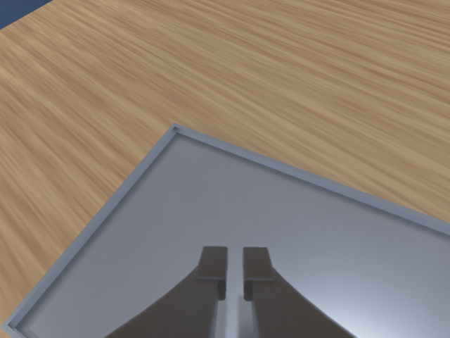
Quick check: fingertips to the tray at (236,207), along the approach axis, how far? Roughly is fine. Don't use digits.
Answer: Ninety-five millimetres.
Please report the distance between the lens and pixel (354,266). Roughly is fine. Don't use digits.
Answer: Two hundred twelve millimetres.
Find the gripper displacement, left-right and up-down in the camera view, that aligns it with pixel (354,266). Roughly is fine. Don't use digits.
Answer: Seventy millimetres right, twenty-six millimetres down.
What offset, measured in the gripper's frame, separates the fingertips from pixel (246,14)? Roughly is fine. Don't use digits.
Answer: Eleven millimetres right, one hundred eighty-one millimetres up, two hundred fifty-nine millimetres forward.
